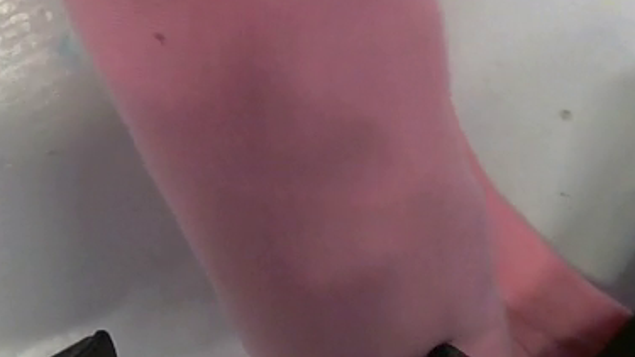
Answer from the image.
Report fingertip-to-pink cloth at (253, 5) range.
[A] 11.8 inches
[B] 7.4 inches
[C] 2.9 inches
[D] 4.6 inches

C

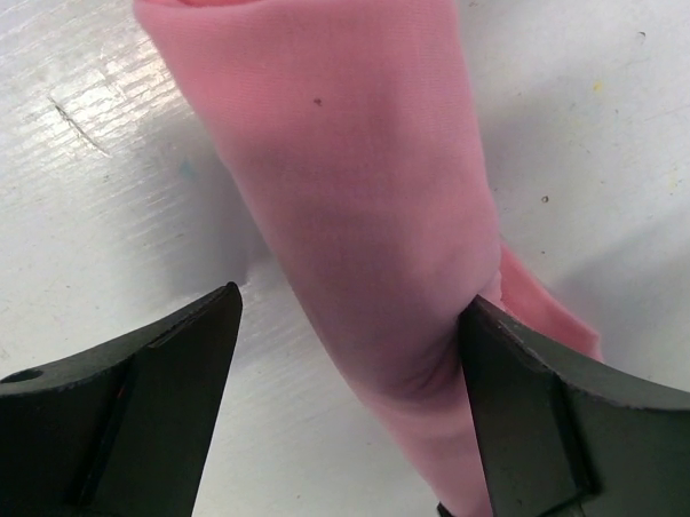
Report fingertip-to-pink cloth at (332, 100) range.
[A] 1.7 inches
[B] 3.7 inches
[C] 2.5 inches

C

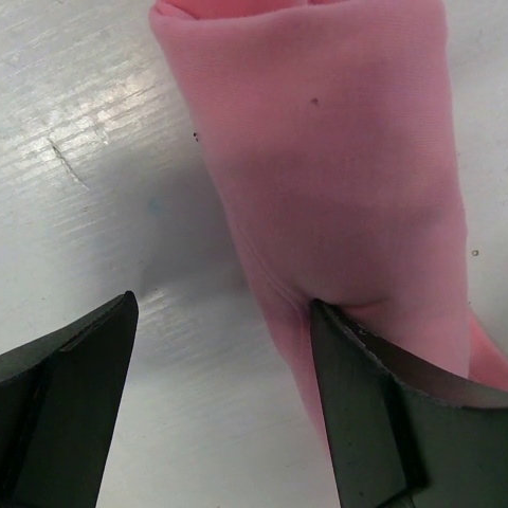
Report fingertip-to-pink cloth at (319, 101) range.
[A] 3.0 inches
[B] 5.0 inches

A

